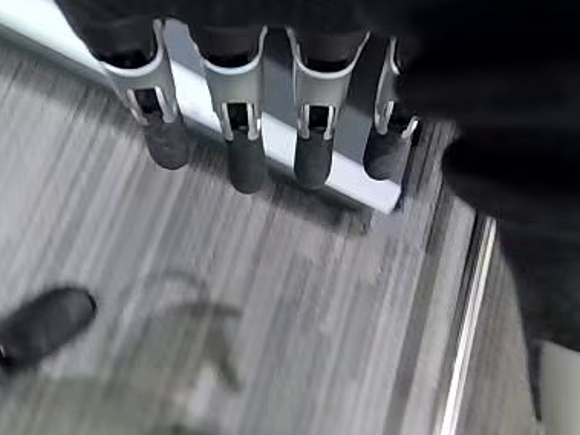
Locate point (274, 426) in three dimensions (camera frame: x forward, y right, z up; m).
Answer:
(0.564, -0.019, -0.257)

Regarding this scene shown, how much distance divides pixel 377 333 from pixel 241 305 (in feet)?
0.62

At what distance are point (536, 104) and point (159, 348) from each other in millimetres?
550

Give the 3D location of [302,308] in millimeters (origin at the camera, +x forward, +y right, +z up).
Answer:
(606, 16, -118)

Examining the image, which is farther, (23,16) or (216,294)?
(216,294)

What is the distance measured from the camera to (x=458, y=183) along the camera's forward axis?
71 millimetres

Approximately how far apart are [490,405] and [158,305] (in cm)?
46.7

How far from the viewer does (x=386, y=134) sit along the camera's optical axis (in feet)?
0.55

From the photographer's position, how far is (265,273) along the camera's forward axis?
0.60 m

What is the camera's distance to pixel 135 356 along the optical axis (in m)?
0.54

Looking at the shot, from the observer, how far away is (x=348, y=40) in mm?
140

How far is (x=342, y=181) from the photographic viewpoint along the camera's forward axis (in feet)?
1.72

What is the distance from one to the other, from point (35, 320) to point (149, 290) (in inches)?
4.77

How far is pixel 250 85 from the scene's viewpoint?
15.5cm

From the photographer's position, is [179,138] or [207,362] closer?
[179,138]

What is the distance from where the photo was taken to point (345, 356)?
607 mm

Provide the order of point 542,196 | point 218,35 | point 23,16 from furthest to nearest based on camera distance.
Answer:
point 23,16 > point 218,35 > point 542,196

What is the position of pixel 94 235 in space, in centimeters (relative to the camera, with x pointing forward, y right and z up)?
(55.4, -22.5, -2.1)

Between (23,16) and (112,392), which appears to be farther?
(112,392)

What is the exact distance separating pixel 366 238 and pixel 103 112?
364 millimetres

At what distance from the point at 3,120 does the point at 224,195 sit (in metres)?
0.25

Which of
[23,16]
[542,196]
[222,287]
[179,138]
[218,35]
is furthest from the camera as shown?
[222,287]

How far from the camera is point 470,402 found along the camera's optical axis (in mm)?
632
